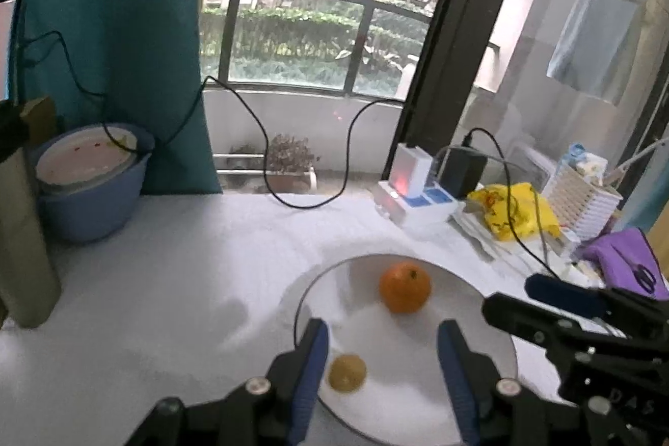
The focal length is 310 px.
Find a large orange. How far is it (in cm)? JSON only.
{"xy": [406, 283], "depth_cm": 25.4}
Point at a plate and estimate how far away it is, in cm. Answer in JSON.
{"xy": [403, 410], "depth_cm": 20.0}
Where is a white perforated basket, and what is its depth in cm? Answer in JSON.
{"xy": [584, 207], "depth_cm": 40.6}
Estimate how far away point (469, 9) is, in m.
0.319
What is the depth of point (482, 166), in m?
0.399
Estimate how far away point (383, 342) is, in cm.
24.0
